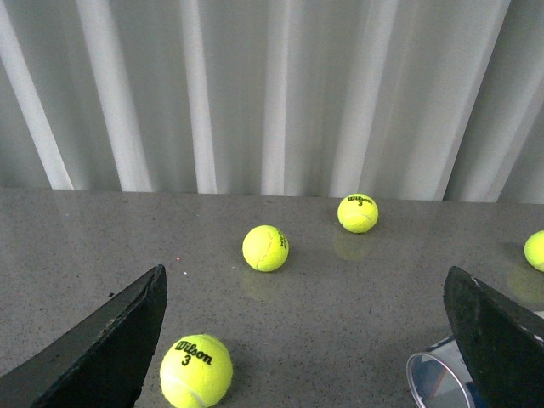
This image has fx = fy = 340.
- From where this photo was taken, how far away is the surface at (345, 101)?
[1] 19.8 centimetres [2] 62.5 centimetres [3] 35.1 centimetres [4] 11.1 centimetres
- [2] 62.5 centimetres
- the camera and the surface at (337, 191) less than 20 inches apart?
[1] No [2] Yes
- [1] No
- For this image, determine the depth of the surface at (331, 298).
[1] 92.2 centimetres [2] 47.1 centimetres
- [2] 47.1 centimetres
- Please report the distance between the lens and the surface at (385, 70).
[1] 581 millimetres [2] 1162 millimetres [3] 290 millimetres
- [1] 581 millimetres
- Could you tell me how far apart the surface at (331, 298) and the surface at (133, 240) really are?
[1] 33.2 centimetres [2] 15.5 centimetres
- [1] 33.2 centimetres
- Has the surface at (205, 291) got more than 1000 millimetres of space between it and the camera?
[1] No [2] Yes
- [1] No
